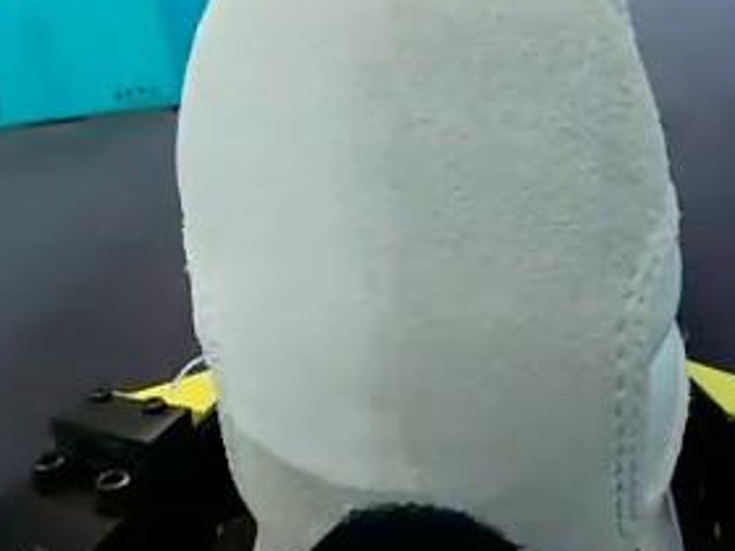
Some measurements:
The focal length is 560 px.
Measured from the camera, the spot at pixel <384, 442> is 0.056 metres away.
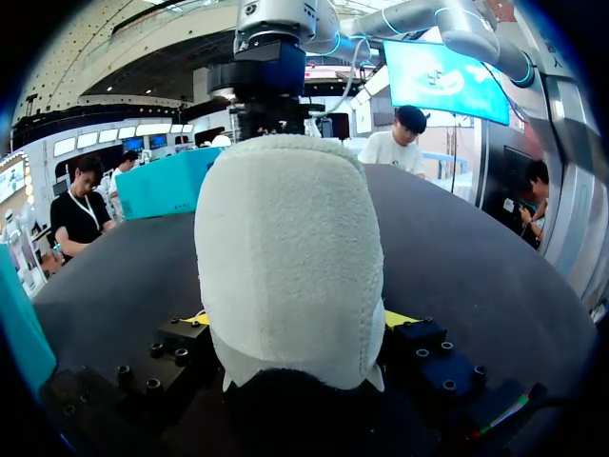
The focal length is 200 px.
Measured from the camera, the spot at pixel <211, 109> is 5.366 metres away.
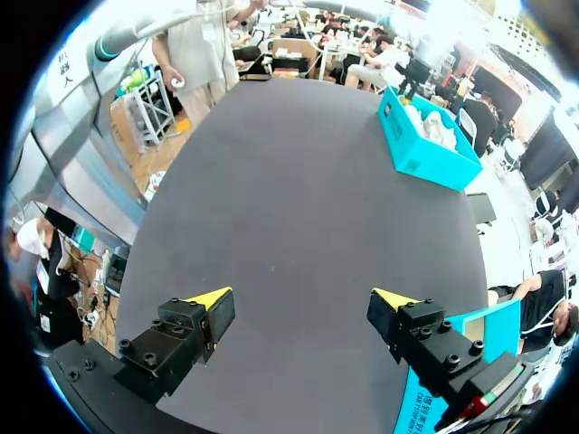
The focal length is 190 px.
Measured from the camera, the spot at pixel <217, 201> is 0.393 metres away.
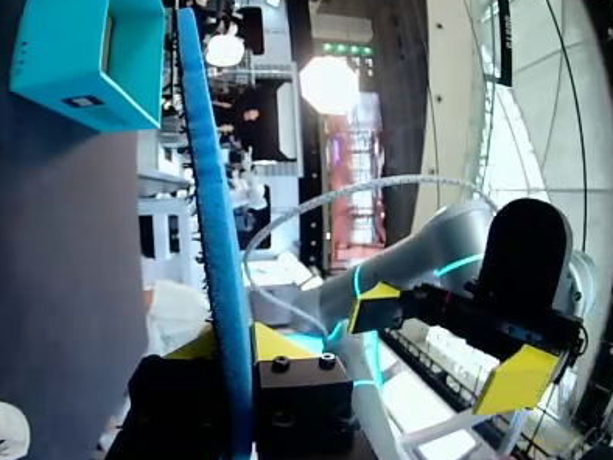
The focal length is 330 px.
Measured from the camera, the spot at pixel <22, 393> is 0.271 metres away.
